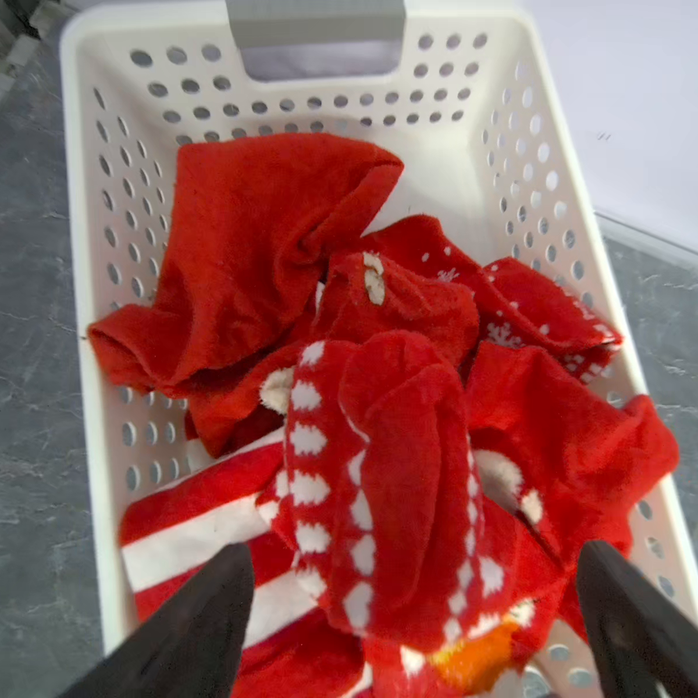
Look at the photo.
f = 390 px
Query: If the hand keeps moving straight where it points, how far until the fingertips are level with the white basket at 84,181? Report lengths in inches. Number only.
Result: 3.7
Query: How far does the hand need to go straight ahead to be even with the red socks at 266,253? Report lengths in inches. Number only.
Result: 4.4
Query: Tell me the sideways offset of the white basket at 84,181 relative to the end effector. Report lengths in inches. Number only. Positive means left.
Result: 4.7
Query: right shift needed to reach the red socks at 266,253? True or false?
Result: False.
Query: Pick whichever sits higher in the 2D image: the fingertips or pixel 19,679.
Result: The fingertips.
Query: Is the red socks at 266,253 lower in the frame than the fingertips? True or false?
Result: False.
